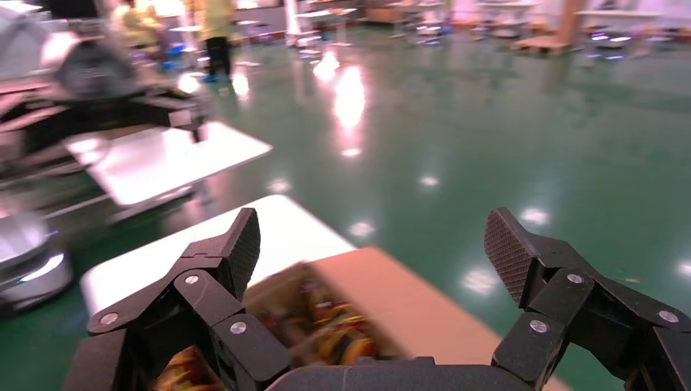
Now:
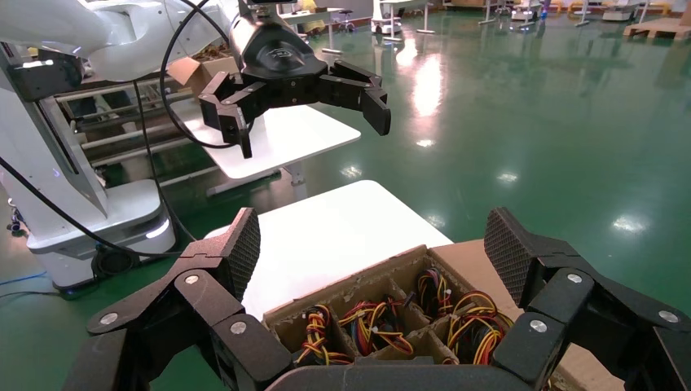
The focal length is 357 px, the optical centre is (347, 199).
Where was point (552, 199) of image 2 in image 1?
[463, 200]
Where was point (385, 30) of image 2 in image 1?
[303, 43]
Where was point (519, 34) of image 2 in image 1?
[427, 48]
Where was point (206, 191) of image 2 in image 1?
[106, 220]
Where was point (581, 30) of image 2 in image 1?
[479, 45]
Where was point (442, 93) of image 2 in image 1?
[364, 103]
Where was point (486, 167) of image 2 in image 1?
[408, 173]
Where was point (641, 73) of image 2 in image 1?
[531, 82]
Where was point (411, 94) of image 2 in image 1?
[331, 105]
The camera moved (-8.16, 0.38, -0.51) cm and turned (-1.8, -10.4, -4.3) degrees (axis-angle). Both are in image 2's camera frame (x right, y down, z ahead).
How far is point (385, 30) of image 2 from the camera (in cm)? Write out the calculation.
Match in image 1: (303, 43)
Lens distortion: small
Without the rotation = (303, 43) rotated by (1.8, 10.4, 4.3) degrees = (380, 29)
Shift in x = 380 - 385 = -5 px, too small to triangulate
Depth by eye ~ 657.1 cm
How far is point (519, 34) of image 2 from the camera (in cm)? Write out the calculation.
Match in image 1: (427, 48)
Lens distortion: small
Without the rotation = (427, 48) rotated by (1.8, 10.4, 4.3) degrees = (513, 34)
Shift in x = 513 - 519 = -6 px, too small to triangulate
Depth by eye ~ 608.6 cm
